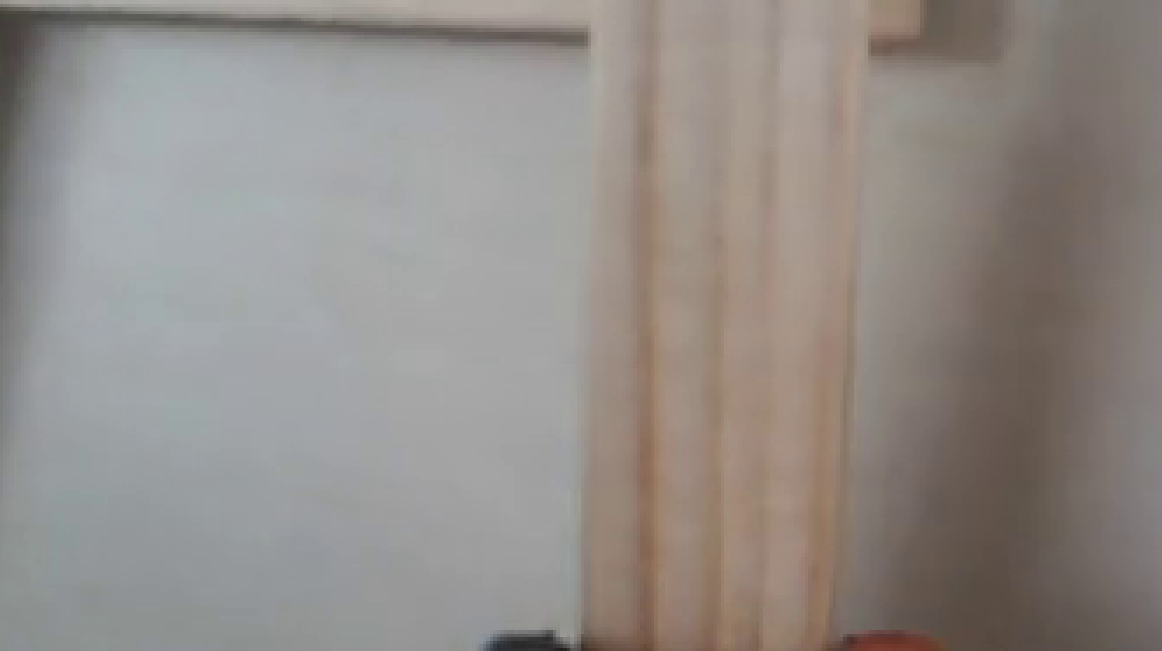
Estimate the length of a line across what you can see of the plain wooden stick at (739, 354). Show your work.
Real span ≈ 1.6 cm
Opposite edges: (594, 352), (850, 357)
Apparent span = √((850 − 594)² + (357 − 352)²) = 256 px
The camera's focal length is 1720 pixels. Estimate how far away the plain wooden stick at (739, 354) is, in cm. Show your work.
Distance from the camera = focal length × real span / apparent span = 1720 × 1.6 / 256 = 10.8 cm
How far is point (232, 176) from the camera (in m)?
0.15
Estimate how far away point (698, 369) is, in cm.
10.5
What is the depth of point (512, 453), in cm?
14.8
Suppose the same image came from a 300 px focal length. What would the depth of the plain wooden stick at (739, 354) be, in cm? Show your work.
Distance from the camera = focal length × real span / apparent span = 300 × 1.6 / 256 = 1.9 cm
